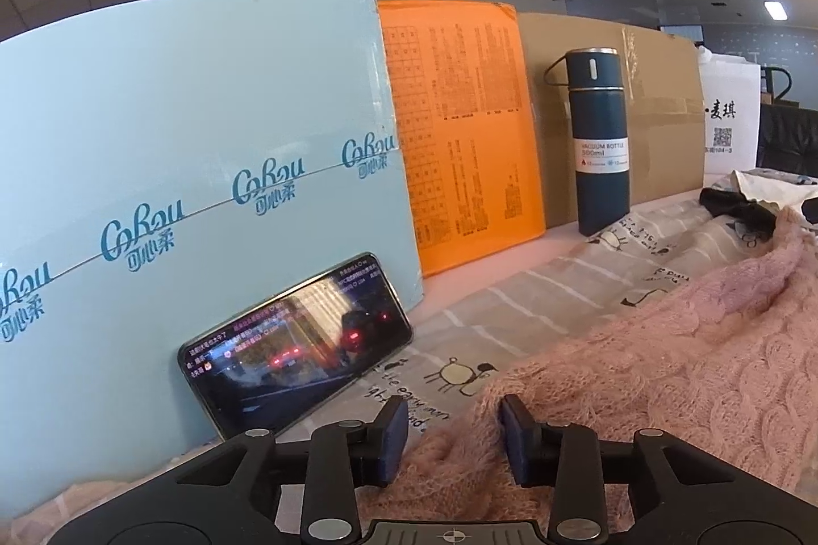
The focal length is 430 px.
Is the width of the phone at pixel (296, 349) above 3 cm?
Yes
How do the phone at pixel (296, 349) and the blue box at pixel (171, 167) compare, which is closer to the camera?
The blue box
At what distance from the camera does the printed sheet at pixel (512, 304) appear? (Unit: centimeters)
Approximately 34.4 cm
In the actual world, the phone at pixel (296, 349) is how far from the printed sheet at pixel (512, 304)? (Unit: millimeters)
Approximately 173 mm
